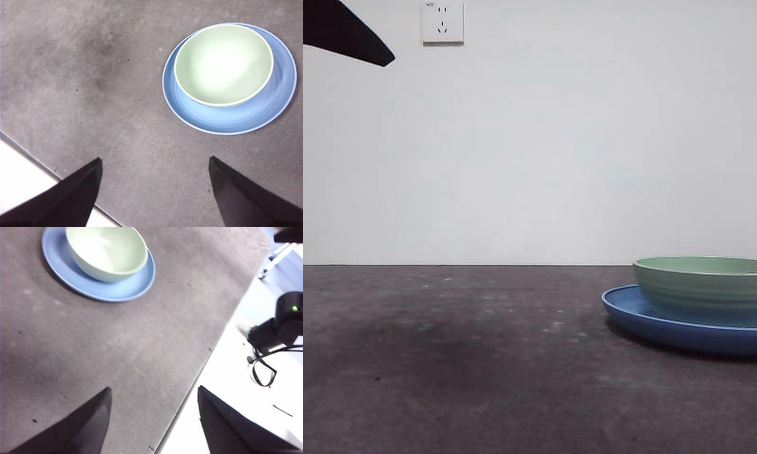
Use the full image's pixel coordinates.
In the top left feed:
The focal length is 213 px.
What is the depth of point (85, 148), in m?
0.385
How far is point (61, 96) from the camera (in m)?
0.444
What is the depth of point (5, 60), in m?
0.536
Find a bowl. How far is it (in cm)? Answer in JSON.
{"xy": [223, 64], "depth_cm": 37.6}
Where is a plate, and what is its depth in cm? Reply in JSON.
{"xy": [227, 120], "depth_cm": 33.3}
